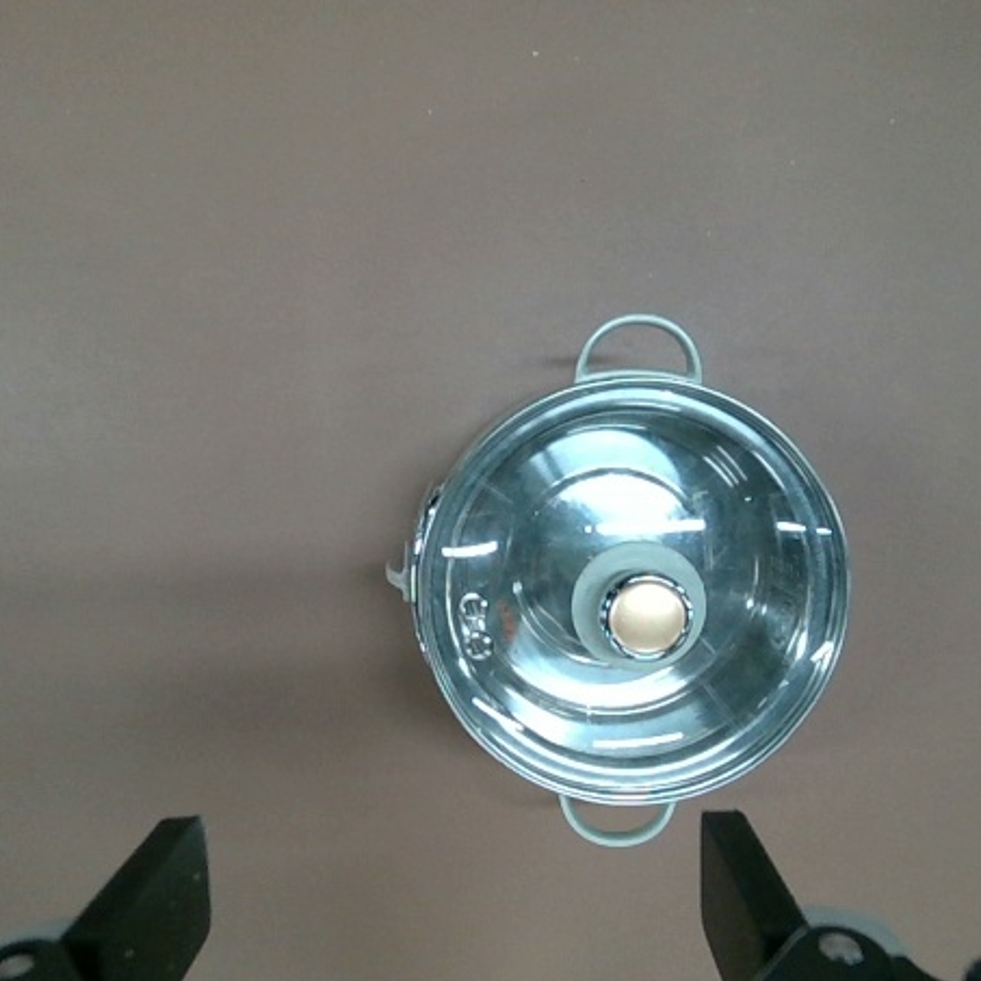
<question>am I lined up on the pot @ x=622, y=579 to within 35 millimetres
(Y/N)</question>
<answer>N.</answer>
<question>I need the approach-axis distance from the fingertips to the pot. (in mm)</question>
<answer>258 millimetres.</answer>
